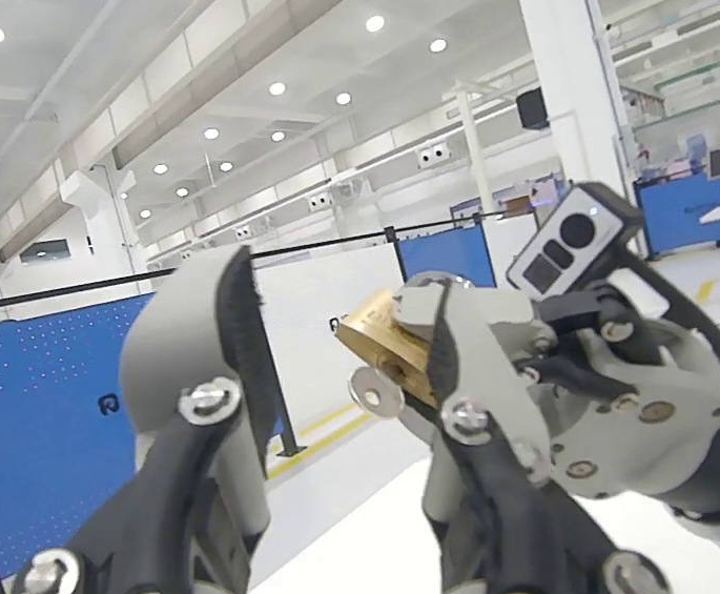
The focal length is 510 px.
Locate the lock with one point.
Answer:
(373, 335)

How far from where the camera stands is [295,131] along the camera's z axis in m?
8.149

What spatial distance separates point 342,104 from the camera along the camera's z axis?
8.161m

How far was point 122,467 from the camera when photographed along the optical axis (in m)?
2.099

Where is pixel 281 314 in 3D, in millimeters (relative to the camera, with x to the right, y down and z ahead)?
(-451, 102, 2877)

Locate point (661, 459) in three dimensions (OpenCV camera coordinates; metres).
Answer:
(0.112, 0.061, 0.183)

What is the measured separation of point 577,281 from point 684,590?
33.6 cm

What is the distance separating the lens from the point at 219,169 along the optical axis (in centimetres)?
835.7

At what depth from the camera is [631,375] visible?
169 mm

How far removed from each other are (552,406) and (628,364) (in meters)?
0.031

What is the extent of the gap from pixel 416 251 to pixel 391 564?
3.416 meters

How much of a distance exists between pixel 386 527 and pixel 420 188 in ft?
23.505

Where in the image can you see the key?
[378, 394]

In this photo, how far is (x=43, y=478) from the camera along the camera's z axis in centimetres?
188.1

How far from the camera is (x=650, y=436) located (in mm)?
179

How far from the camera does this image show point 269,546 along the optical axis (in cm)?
182.4
